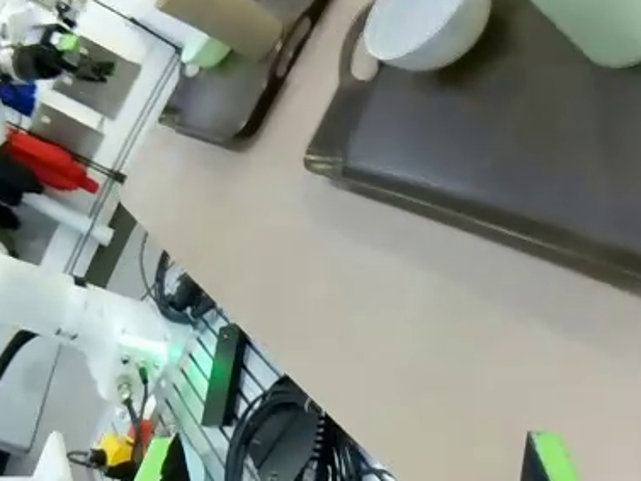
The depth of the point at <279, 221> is 61 cm.
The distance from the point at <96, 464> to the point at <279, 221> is 55 cm.
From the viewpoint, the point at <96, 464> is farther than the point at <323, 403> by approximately 43 cm.
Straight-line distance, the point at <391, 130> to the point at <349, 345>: 18 cm.
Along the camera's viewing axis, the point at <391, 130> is 51 cm out.
